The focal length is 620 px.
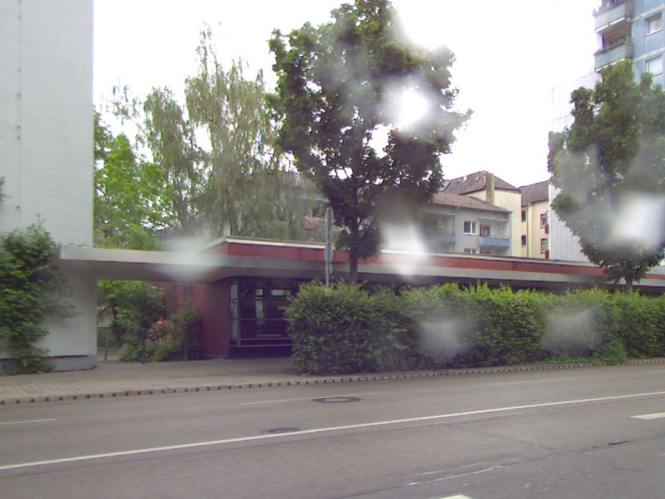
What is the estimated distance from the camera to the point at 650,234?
25.5 meters

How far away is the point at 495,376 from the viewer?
47.0ft

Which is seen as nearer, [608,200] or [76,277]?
[76,277]

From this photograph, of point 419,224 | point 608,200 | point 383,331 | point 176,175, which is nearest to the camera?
point 383,331

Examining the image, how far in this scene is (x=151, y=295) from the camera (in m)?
24.9

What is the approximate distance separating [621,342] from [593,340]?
1997mm

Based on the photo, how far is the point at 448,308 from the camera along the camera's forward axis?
17716 mm

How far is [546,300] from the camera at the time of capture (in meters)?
20.5

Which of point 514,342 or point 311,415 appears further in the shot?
point 514,342

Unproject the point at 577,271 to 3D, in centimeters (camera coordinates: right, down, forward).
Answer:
(978, 89, 2510)

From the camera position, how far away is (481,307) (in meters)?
18.3

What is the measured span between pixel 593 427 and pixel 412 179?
1056 centimetres

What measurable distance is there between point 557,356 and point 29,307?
15.8 m

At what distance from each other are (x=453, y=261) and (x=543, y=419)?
17.0 metres

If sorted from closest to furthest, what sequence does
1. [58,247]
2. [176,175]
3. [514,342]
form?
[58,247] → [514,342] → [176,175]

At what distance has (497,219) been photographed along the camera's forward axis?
226 feet

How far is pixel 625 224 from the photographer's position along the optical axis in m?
25.5

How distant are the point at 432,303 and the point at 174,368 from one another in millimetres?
7248

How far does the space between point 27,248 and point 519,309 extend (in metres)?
14.3

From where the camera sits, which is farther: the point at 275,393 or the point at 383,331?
the point at 383,331

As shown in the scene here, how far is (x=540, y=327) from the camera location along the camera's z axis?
65.5 ft

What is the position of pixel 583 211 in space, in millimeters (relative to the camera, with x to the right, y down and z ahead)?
(9890, -1404, 24962)

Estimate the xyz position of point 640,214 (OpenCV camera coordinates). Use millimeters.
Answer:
(11876, -1261, 24456)
